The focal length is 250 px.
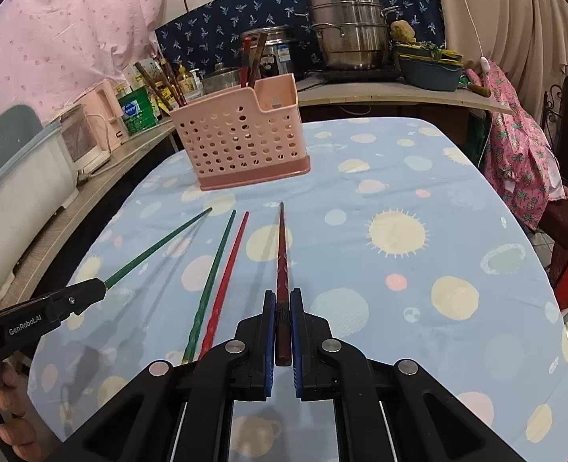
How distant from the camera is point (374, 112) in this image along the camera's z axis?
65.1 cm

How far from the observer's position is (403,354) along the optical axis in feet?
0.499

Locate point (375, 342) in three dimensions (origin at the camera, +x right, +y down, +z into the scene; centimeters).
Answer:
(7.0, 8.5, 16.6)

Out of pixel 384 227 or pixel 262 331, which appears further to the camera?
pixel 384 227

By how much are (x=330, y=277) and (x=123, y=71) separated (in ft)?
4.310

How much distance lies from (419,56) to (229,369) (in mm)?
849

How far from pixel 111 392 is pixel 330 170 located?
0.400 metres

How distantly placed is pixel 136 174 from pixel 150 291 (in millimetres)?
456

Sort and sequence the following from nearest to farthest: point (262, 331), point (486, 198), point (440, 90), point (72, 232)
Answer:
point (262, 331), point (486, 198), point (72, 232), point (440, 90)

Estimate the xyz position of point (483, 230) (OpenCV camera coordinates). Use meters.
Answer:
(0.225, -0.002, 0.210)

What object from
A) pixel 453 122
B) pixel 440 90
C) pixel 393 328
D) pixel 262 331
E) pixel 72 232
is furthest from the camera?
pixel 453 122

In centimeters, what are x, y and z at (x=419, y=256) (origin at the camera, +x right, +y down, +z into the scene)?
(13.0, 2.4, 21.2)

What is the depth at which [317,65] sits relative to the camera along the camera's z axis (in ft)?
3.396

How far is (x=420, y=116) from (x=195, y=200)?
2.375ft

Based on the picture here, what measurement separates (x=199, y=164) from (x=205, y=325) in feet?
0.862

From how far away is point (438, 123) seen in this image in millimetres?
651

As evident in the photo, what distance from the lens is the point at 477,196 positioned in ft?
0.821

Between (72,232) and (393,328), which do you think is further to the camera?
(72,232)

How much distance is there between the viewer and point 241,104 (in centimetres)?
29.6

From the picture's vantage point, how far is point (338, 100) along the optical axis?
591 mm

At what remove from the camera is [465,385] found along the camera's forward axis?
11.6cm

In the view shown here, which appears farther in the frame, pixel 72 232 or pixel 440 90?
pixel 440 90

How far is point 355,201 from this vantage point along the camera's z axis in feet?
0.955
